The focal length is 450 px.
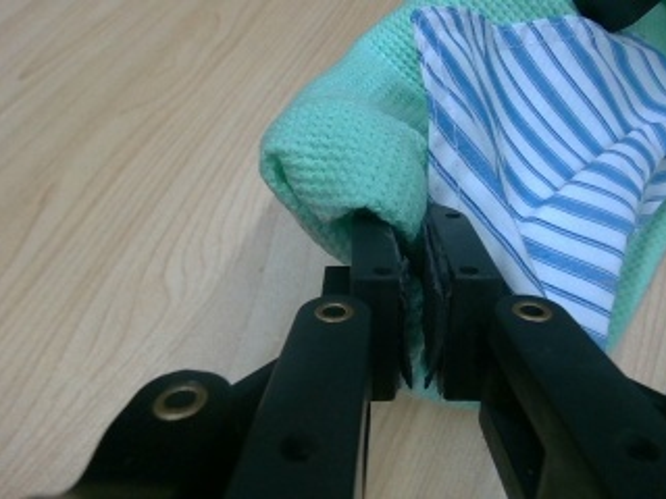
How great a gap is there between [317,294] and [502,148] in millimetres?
84

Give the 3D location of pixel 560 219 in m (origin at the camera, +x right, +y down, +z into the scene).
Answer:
(0.061, -0.008, 0.115)

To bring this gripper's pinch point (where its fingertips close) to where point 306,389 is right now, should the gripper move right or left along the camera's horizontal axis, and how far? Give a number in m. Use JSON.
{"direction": "left", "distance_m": 0.023}

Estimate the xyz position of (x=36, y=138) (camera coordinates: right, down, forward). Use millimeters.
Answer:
(-136, -51, 218)

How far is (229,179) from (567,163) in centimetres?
13.2

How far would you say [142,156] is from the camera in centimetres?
20.7

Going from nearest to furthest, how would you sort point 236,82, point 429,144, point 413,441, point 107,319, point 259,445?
point 259,445
point 429,144
point 413,441
point 107,319
point 236,82

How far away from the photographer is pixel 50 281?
184 millimetres

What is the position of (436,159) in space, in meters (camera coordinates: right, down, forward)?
(0.024, -0.021, 0.105)

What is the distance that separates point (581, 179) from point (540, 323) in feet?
0.235

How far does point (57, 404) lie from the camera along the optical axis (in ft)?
0.531

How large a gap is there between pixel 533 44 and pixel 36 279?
0.642 ft

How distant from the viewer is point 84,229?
0.193 meters

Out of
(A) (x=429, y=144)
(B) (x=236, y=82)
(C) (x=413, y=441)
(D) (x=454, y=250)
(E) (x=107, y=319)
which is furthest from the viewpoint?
(B) (x=236, y=82)

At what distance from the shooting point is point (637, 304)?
15.3 centimetres

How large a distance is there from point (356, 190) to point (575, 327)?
0.050 m

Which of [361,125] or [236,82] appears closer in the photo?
[361,125]

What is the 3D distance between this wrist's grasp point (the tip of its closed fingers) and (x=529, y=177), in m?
0.045

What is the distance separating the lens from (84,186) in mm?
202

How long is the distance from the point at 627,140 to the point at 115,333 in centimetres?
18.2

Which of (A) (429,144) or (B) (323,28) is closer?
(A) (429,144)

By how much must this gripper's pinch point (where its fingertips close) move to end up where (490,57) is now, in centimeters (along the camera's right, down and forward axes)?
(2.3, -5.9, 0.8)

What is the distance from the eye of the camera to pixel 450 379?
0.260ft

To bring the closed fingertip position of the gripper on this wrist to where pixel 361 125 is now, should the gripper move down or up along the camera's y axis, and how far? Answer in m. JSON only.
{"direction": "up", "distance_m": 0.034}

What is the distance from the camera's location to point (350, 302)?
0.075m

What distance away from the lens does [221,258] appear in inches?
7.08

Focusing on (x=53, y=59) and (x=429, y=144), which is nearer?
(x=429, y=144)
